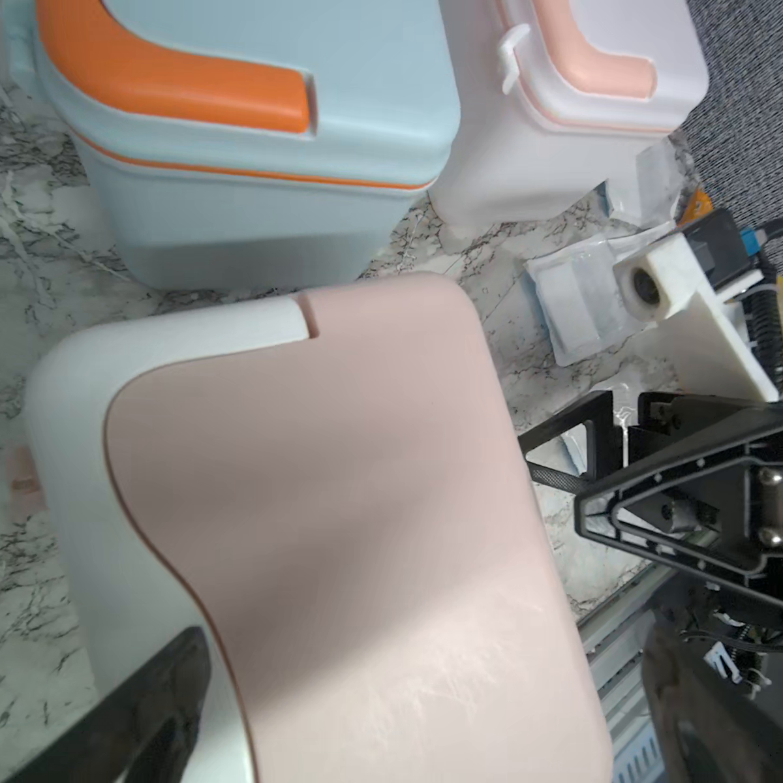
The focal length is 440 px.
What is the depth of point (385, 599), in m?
0.132
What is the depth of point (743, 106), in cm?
57.6
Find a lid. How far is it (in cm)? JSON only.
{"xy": [252, 85], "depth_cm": 15.0}
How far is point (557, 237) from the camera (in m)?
0.424
